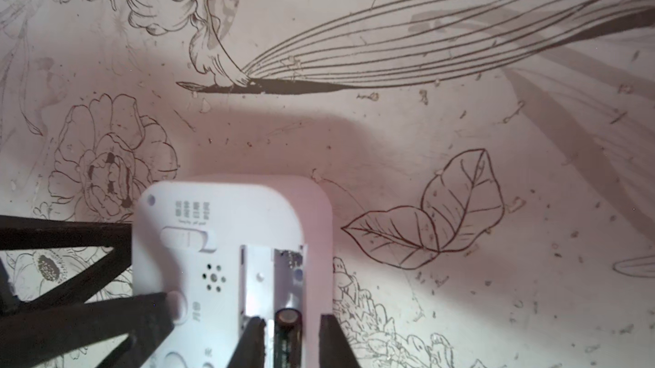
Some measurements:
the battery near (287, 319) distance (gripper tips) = 1 cm
